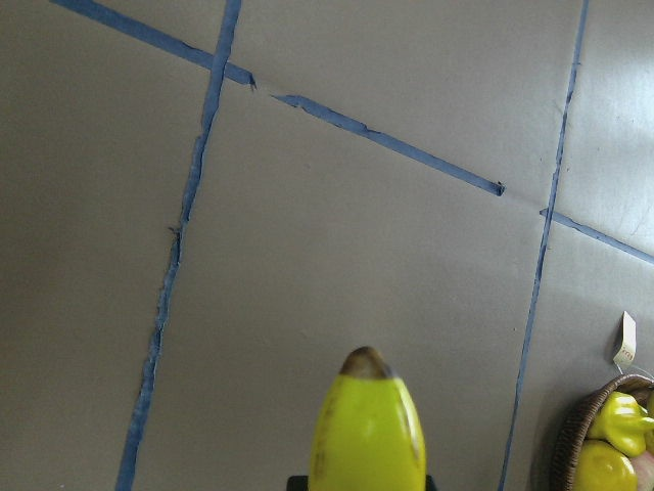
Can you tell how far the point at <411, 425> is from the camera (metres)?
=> roughly 0.131 m
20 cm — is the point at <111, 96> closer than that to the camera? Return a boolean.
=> false
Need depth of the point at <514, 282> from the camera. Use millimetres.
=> roughly 499 mm
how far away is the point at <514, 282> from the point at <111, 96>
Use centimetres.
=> roughly 41.1 cm
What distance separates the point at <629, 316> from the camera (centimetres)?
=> roughly 65.0 cm
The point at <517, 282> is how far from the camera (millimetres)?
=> roughly 502 mm
